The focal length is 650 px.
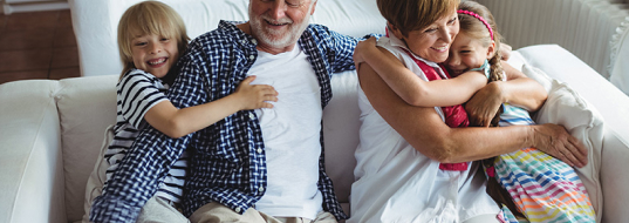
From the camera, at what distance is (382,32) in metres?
2.86

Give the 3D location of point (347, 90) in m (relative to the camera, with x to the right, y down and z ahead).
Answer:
(0.09, -0.06, 1.75)

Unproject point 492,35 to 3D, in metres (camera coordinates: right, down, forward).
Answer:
(0.42, -0.18, 1.51)

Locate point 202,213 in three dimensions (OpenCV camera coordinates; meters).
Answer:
(-0.25, 0.23, 1.46)

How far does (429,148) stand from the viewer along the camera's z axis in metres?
1.44

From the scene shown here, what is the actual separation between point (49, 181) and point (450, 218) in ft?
2.96

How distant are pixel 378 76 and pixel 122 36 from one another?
61cm

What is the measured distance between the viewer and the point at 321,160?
66.1 inches

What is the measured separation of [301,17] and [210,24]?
124 centimetres

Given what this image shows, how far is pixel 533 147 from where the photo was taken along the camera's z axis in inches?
59.6

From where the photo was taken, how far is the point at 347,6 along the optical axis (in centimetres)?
295

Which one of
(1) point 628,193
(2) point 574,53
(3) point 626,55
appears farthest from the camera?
(2) point 574,53

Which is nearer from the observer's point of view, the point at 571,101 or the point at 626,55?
the point at 571,101

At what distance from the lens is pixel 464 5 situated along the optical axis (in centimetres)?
154

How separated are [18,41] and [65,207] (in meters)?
2.78

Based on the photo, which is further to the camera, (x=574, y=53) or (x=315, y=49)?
(x=574, y=53)

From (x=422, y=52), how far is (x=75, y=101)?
866 millimetres

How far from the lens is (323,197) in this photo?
5.33 ft

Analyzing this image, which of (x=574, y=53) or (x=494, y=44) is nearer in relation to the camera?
(x=494, y=44)

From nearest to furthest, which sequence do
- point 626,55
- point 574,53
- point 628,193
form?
point 628,193, point 626,55, point 574,53

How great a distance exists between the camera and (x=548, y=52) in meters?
1.88

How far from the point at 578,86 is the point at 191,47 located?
1.01 metres

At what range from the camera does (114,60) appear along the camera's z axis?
2572 mm
